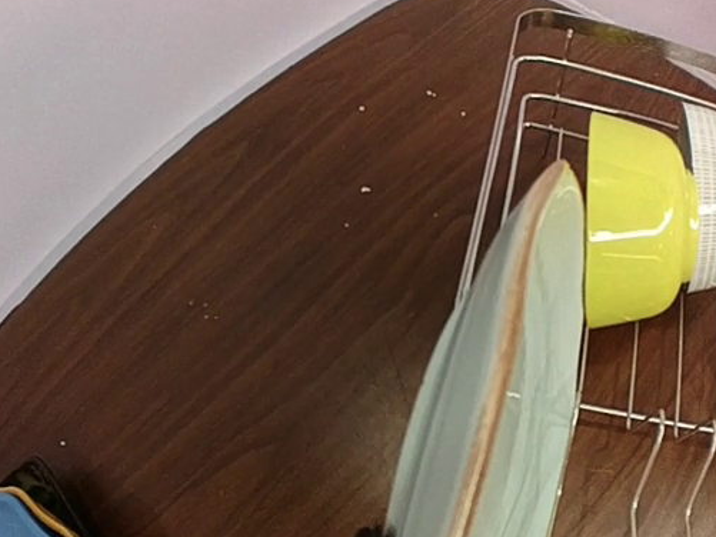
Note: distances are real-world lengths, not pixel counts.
the point at (335, 12) to the point at (23, 249) dist:
14.8 in
depth of the point at (469, 374):
2.6 in
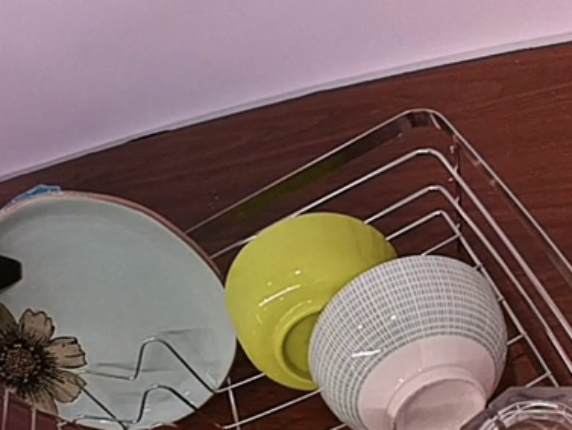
the point at (166, 107) to the point at (374, 421) dist:
21.7 in
depth of the point at (328, 75):
23.3 in
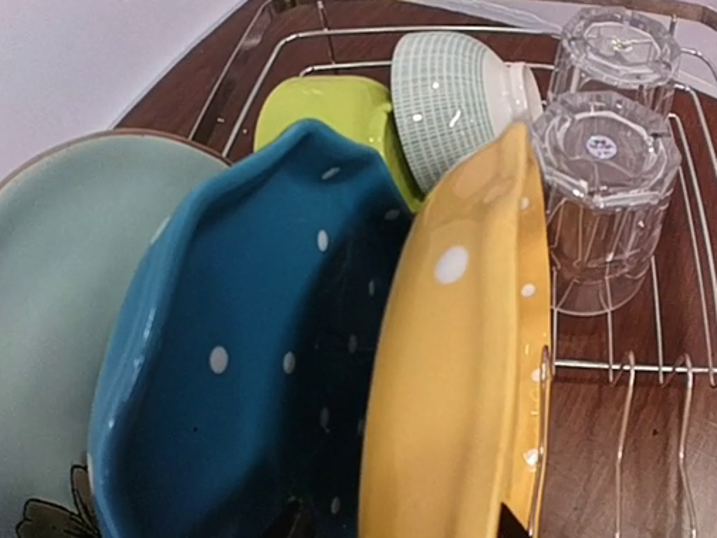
the point at (263, 227) to the point at (74, 437) dist:
4.1 in
depth of the point at (582, 490):
8.5 in
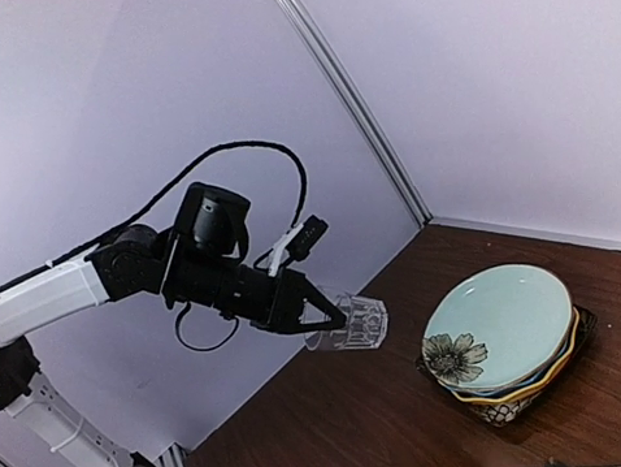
the point at (373, 124) to the point at (408, 394) dist:
21.8 in
depth of the point at (33, 316):
16.4 in
